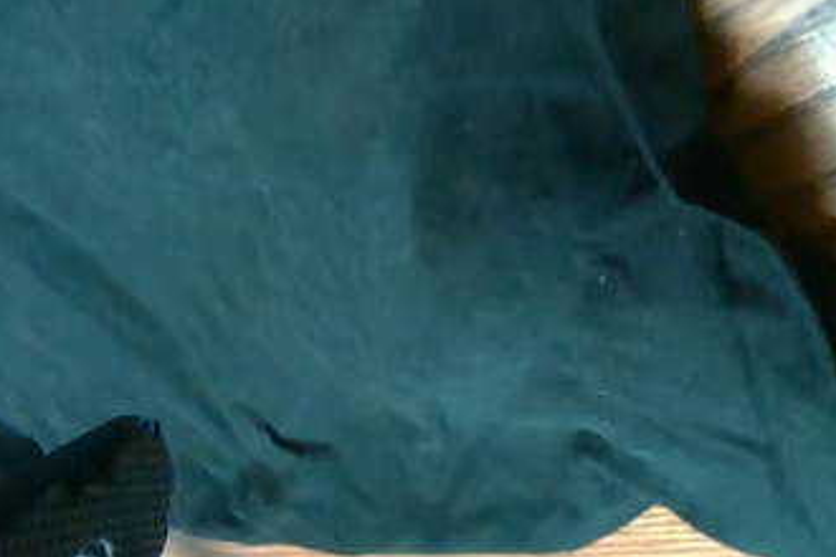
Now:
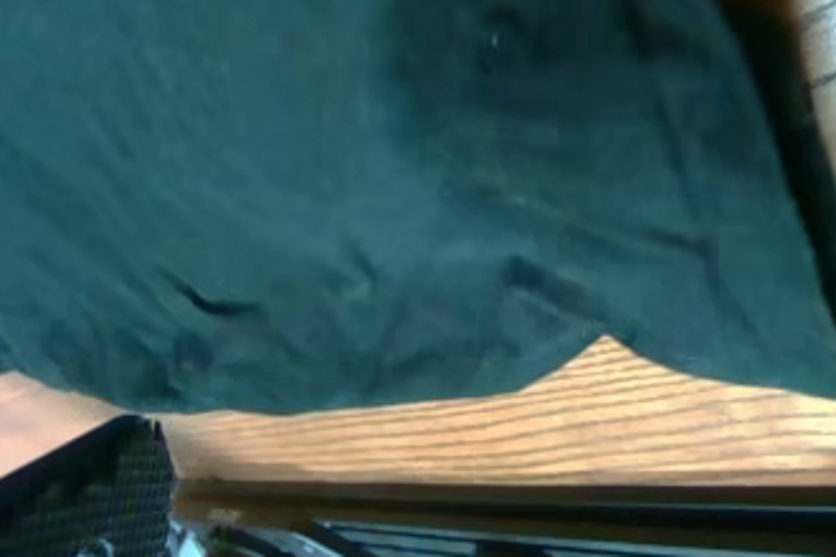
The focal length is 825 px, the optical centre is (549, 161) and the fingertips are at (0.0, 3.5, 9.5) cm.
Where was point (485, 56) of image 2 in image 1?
[592, 288]
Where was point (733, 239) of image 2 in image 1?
[797, 447]
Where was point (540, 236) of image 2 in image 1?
[616, 422]
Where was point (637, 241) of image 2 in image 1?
[707, 440]
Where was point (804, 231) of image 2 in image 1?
out of view
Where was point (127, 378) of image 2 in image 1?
[189, 503]
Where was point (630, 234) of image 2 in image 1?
[701, 433]
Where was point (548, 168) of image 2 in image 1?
[633, 373]
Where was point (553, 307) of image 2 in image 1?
[617, 478]
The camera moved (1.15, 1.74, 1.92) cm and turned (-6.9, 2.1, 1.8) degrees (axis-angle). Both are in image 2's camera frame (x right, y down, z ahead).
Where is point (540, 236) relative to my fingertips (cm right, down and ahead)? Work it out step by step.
Match in image 1: (616, 422)
Lens distortion: small
Without the rotation = (616, 422) rotated by (6.9, -2.1, -1.8) degrees = (590, 314)
Disparity in y = 314 - 236 = 78 px
Pixels from centre = 314 - 161 = 153 px
Depth = (focal length · move down - pixels from centre · move ahead) / disparity = (825 · 1.74 - 153 · 1.92) / 78 = (1435.5 - 293.76) / 78 = 1141.74 / 78 = 14.6 cm
Right of the camera = (x - centre x) · depth / focal length = (540 - 549) · 14.6 / 825 = -0.2 cm
Down from the camera = (y - centre y) · depth / focal length = (236 - 161) · 14.6 / 825 = 1.3 cm
From the fingertips = (right, down, depth) - fingertips = (-0.2, 1.3, 14.6) - (0.0, 3.5, 9.5) = (-0.2, -2.2, 5.1) cm
Would the fingertips close on that exact spot? no
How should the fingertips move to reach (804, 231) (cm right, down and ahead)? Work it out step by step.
Match in image 1: out of view, so can't triangulate
Depth by eye ≈ 13.6 cm
Right of the camera = (x - centre x) · depth / focal length = (804 - 549) · 13.6 / 825 = 4.2 cm
Down from the camera = (y - centre y) · depth / focal length = (231 - 161) · 13.6 / 825 = 1.2 cm
From the fingertips = (right, down, depth) - fingertips = (4.2, 1.2, 13.6) - (0.0, 3.5, 9.5) = (4.2, -2.3, 4.1) cm
Would the fingertips close on that exact spot? no
